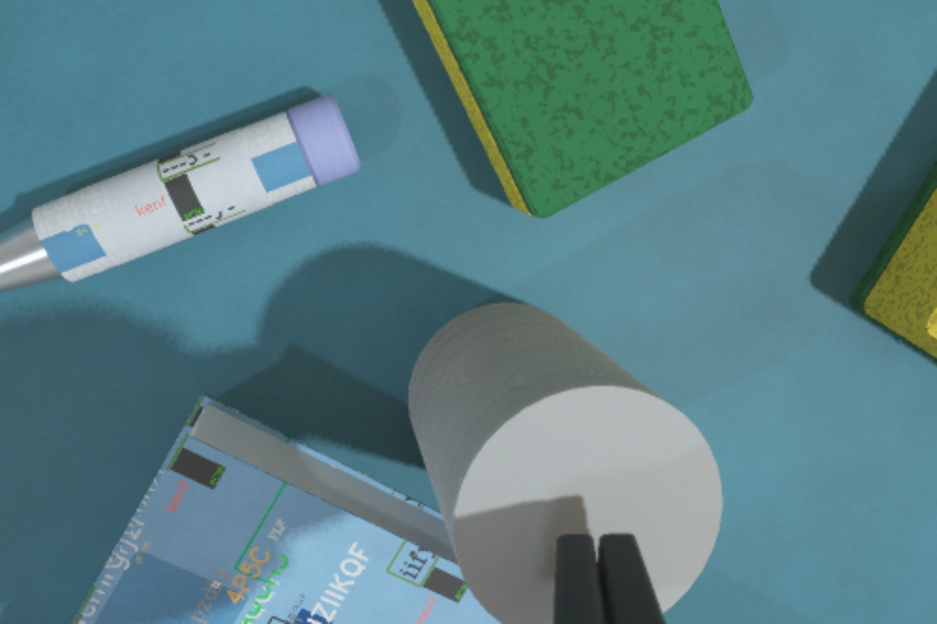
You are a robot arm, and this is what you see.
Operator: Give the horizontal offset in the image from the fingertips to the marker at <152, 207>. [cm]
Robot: left by 9.1 cm
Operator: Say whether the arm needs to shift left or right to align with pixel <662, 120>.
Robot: right
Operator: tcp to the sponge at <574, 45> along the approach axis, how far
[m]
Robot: 0.090 m
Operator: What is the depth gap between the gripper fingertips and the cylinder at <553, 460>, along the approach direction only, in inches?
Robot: 0.5 in
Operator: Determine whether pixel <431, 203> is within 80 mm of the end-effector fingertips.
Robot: no
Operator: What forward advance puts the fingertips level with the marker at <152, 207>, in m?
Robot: 0.070 m
